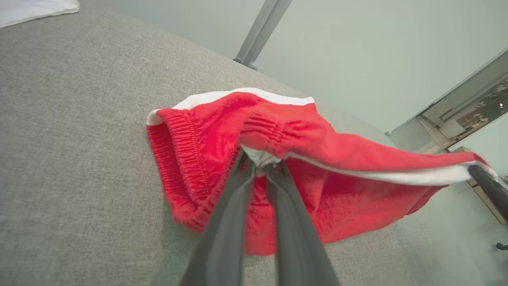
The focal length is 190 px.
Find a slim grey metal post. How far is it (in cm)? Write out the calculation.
Location: (268, 21)
Endpoints: (253, 25), (270, 34)
Apparent span = sqrt((270 - 253)**2 + (34 - 25)**2) = 19 px
Physical span ~ 6.5 cm
Distance = focal length * physical span / apparent span = 190 * 6.5 / 19 = 65.0 cm
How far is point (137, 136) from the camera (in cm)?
15.5
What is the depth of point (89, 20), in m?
0.216
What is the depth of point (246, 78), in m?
0.323
